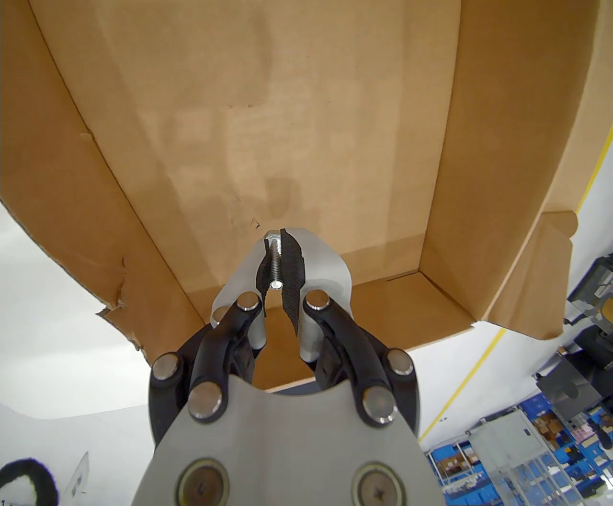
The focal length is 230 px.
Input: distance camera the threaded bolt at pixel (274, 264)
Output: 12.3 cm
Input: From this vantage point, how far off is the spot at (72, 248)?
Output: 8.9 cm
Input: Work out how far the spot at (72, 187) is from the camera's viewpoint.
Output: 9.6 cm
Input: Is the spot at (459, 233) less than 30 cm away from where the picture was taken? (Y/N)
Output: Y
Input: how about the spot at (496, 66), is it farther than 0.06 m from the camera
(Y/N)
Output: Y
